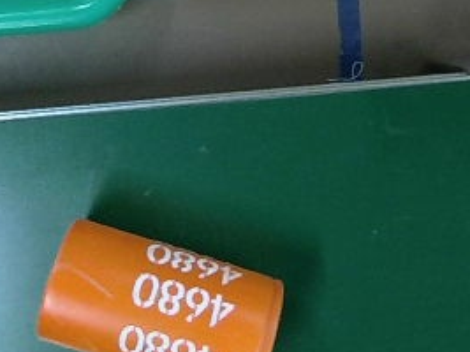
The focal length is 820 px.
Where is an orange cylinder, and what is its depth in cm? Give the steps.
Pixel: (166, 312)
Edges: (50, 275), (271, 344)
Size in pixels = sqrt((271 - 50)^2 + (344 - 275)^2) = 232 px
Physical size ≈ 8.2 cm
Distance from the camera = focal length * physical size / size in pixels = 820 * 8.2 / 232 = 29.0 cm
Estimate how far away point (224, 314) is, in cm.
28.6
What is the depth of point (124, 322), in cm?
28.7
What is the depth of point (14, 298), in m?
0.322
